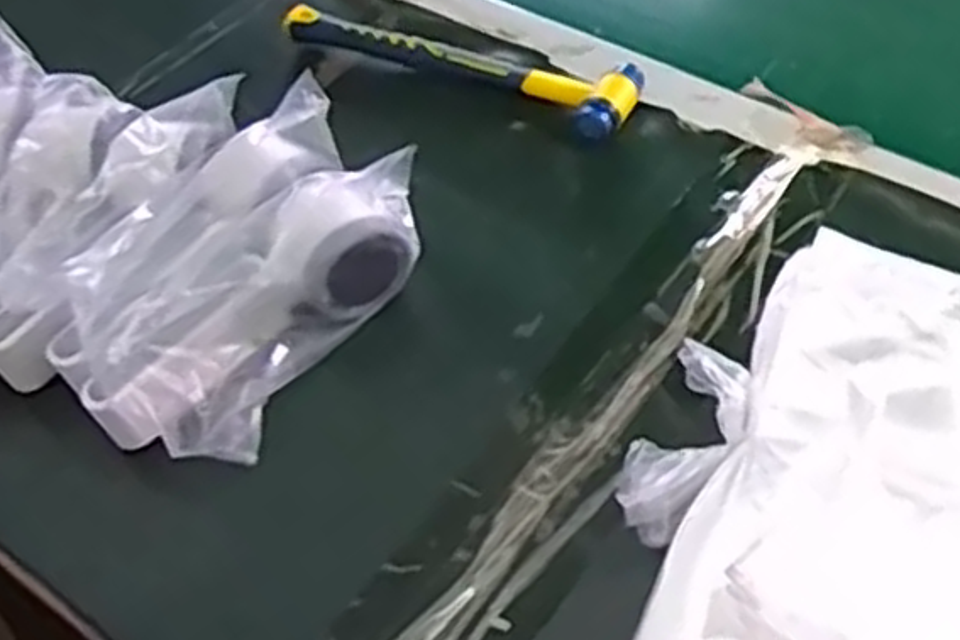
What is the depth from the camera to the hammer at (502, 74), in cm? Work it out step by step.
Opposite edges: (287, 35), (638, 106)
Physical size across the line of sight ≈ 23.1 cm
Size in the image = √((638 − 287)² + (106 − 35)²) = 358 px
Focal length ≈ 1080 px
Depth = focal length × physical size / size in the image = 1080 × 23.1 / 358 = 69.7 cm
